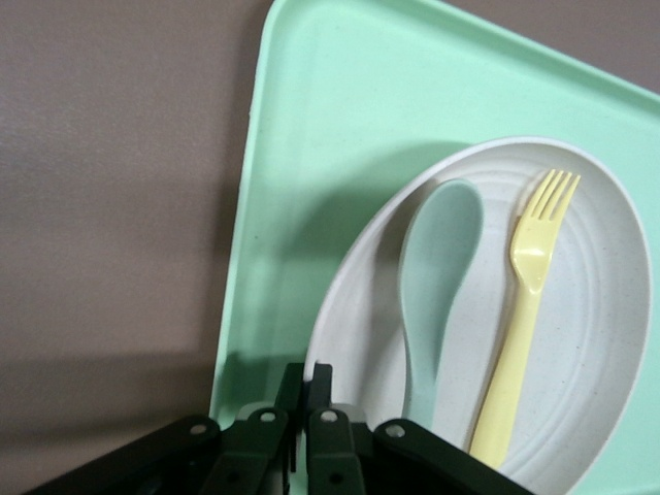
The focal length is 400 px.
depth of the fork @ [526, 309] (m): 0.196
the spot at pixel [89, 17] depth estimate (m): 0.128
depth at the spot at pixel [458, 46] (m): 0.179
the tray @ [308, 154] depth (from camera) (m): 0.160
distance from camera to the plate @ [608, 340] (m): 0.213
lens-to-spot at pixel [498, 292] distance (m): 0.196
